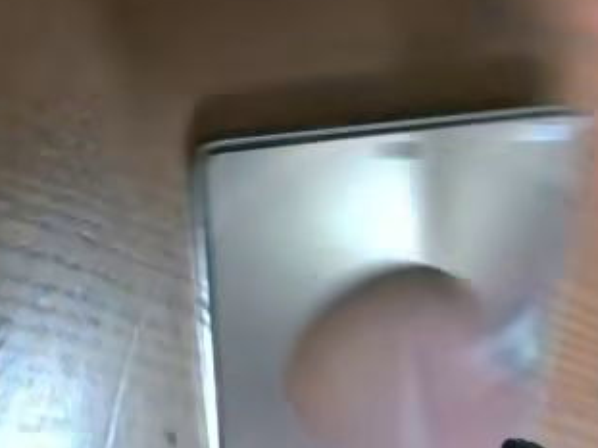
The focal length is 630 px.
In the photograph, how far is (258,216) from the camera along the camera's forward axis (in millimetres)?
132

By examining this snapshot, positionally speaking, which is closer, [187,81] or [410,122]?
[187,81]

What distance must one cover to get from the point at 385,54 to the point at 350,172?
0.98 inches

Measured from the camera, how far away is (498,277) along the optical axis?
0.163 metres

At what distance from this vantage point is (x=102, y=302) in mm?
126

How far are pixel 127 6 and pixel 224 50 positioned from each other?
0.019m

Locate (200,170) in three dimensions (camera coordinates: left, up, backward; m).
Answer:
(0.020, 0.011, -0.125)

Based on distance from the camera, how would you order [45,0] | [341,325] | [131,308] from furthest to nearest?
1. [341,325]
2. [131,308]
3. [45,0]

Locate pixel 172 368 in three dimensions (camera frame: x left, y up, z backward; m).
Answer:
(0.028, -0.032, -0.136)

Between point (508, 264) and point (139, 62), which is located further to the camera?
point (508, 264)

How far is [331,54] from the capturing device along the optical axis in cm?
12.8

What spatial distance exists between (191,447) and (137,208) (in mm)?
61

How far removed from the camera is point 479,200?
153 millimetres

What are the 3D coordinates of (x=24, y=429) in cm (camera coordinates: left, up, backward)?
(5.9, -4.4, -12.7)

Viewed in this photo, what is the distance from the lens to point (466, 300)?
0.162m

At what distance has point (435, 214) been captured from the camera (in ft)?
0.490

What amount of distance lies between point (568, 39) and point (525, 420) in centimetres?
10.4

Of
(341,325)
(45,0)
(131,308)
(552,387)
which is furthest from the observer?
(552,387)

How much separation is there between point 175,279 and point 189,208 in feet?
0.052

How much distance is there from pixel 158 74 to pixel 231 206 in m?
0.030

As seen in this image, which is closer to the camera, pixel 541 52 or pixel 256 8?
pixel 256 8

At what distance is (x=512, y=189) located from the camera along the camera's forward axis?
0.511 ft

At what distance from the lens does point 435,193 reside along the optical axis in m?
0.148
